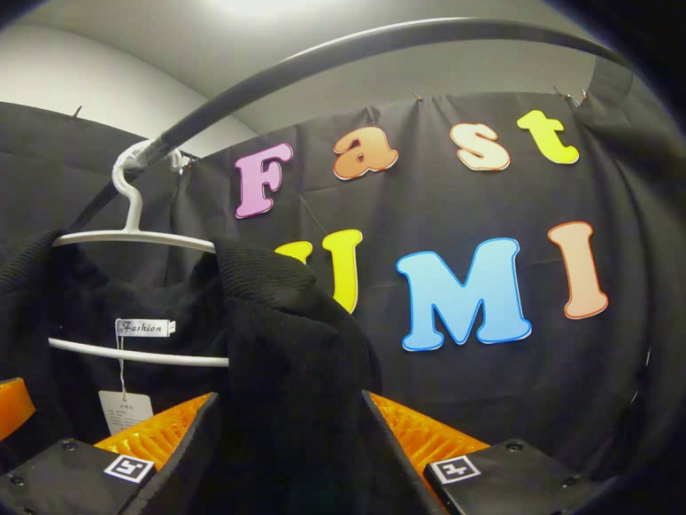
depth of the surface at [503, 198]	0.71m
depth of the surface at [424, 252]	0.75m
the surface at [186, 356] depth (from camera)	0.16m
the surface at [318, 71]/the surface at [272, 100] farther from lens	the surface at [272, 100]
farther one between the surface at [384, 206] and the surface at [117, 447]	the surface at [384, 206]
